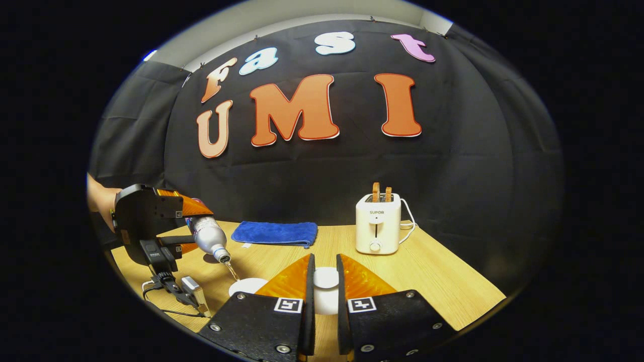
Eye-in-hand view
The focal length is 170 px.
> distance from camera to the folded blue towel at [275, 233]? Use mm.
586 mm
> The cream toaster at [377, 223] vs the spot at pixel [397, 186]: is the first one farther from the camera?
no
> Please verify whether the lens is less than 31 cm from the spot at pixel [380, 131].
no
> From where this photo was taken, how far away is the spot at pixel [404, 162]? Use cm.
53.6 cm
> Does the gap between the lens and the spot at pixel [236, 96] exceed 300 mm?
yes
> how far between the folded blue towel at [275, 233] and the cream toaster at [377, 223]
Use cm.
39.9 cm
